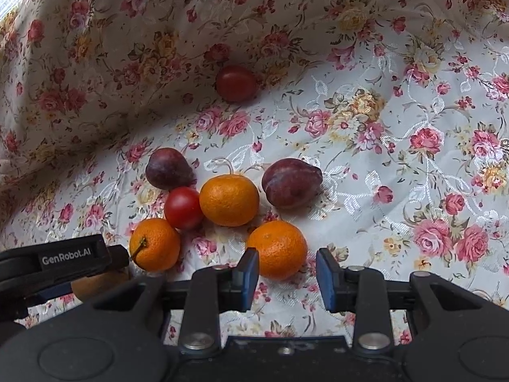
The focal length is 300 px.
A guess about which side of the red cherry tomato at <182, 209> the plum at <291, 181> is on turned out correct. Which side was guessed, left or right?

right

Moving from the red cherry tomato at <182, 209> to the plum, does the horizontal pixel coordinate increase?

yes

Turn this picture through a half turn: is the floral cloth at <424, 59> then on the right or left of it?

left

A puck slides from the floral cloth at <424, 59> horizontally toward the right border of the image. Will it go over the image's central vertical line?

no

